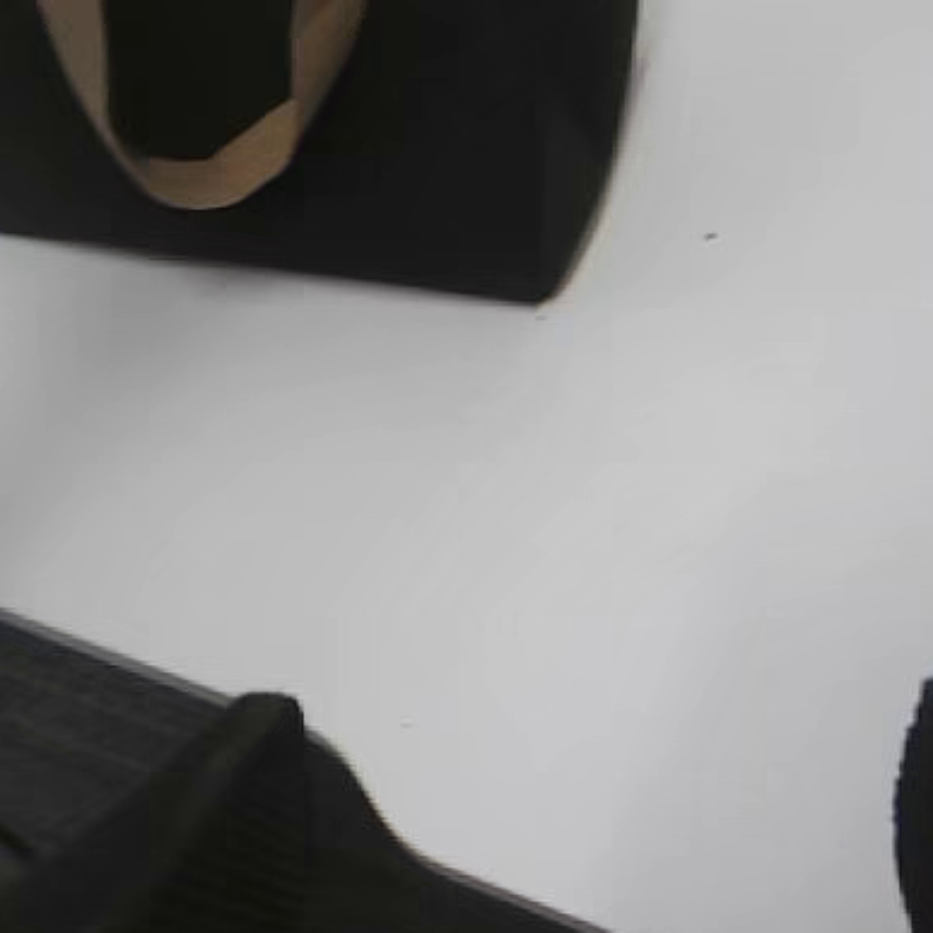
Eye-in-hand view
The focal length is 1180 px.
What's the image-vertical offset of the bag at (203,95) from the gripper's line in the wrist camera? [cm]
4.1 centimeters up

Relative to the gripper, how far over to the left or right is the bag at (203,95)? [cm]
13.3 centimeters to the left

Give the along-axis distance from the fingertip plane to the bag at (203,95). [cm]
34.4 centimeters

